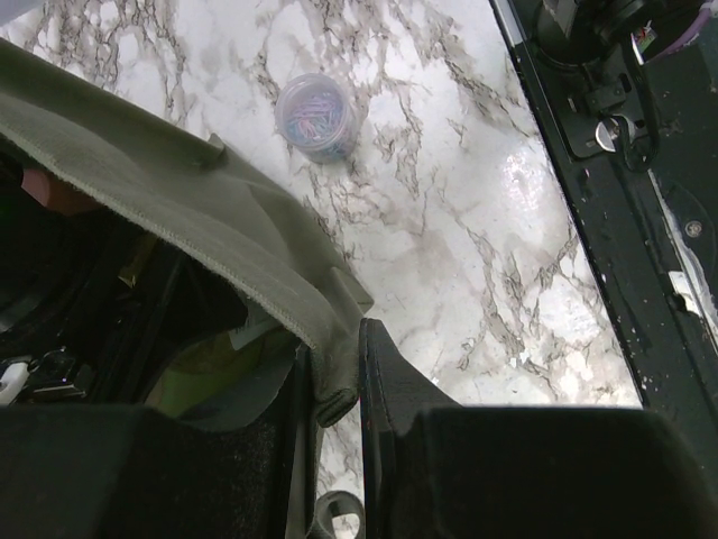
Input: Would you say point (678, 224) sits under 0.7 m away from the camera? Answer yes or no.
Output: Yes
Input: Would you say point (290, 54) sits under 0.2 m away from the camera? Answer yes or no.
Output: No
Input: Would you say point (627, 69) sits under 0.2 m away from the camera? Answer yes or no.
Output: No
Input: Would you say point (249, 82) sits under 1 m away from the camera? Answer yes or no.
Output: Yes
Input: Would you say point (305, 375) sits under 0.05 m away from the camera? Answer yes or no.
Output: No
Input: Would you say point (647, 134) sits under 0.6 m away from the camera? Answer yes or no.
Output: Yes
